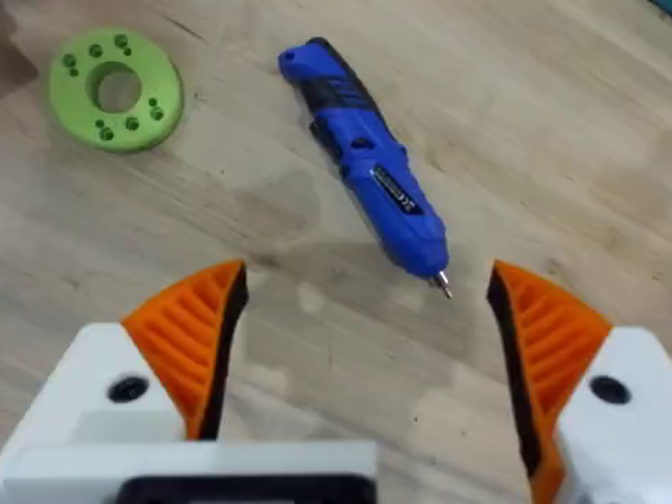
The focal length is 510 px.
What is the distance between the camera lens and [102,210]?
40.2 centimetres

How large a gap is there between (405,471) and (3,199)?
1.263 ft

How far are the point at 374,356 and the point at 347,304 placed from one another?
0.050 m

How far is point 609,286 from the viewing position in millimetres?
466

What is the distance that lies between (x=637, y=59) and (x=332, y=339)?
385 millimetres

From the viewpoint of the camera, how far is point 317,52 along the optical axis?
0.386 metres

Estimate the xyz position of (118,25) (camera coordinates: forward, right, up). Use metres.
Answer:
(0.403, -0.169, 0.177)

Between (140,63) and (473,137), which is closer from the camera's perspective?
(140,63)

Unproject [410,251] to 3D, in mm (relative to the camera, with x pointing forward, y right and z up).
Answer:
(397, 58, 1)

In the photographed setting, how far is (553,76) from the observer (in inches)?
17.95

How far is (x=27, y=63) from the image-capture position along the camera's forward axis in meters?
0.394

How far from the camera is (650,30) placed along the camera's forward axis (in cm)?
46.9

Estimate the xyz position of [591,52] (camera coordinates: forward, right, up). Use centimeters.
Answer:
(46.1, 23.6, 18.5)

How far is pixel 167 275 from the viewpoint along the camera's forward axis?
0.409 meters

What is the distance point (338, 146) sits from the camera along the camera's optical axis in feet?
1.299

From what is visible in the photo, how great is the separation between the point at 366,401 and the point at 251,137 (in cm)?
23.8

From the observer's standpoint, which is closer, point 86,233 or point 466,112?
point 86,233

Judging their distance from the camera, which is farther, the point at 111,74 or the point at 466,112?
the point at 466,112

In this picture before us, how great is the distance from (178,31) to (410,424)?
376 millimetres

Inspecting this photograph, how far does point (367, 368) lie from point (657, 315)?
11.13 inches

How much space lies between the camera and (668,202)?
18.65 inches
